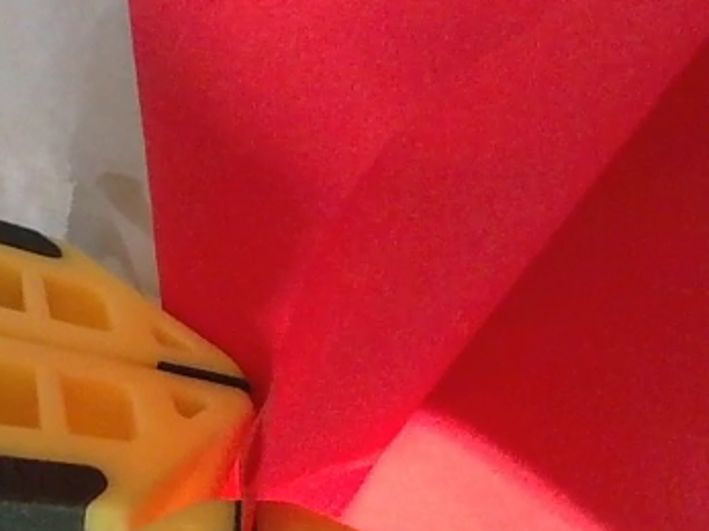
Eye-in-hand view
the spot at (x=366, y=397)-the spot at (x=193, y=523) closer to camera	the spot at (x=193, y=523)
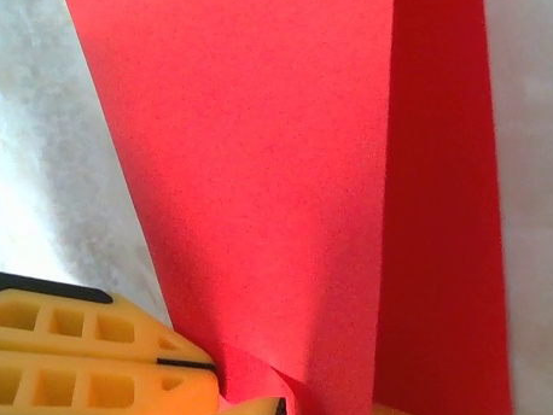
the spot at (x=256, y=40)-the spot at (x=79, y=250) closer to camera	the spot at (x=256, y=40)
